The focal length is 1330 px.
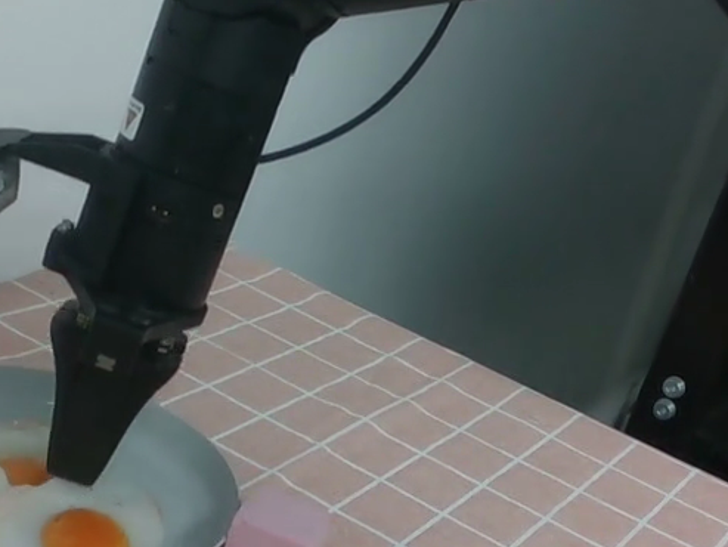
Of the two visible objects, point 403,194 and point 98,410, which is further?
point 403,194

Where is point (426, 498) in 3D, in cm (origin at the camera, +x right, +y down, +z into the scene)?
(3.5, 12.5, 73.5)

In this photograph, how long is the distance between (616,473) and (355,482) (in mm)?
194

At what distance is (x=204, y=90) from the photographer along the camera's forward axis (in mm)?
518

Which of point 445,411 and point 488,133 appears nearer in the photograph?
point 445,411

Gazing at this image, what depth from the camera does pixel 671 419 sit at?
1.05m

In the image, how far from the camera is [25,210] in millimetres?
825

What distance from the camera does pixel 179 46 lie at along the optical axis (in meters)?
0.52

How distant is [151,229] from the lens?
532 mm

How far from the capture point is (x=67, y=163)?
53.3 centimetres

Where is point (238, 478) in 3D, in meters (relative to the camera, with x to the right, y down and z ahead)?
(-0.067, 0.109, 0.700)

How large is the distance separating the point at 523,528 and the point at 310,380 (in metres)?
0.18

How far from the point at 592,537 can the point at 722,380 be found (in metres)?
0.35

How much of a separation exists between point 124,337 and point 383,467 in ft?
0.84

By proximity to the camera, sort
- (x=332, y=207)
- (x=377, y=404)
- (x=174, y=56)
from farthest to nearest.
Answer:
(x=332, y=207)
(x=377, y=404)
(x=174, y=56)

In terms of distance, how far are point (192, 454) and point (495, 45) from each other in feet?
2.39

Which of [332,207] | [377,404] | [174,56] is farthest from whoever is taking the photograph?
[332,207]

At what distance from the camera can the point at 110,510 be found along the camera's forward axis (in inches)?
23.32

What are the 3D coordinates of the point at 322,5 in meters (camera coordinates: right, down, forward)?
(-0.016, -0.100, 0.509)

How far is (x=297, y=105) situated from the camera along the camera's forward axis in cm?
102.8

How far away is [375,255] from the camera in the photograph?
1.23 m

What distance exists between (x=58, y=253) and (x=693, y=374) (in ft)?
2.11

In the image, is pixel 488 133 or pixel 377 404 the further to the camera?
pixel 488 133
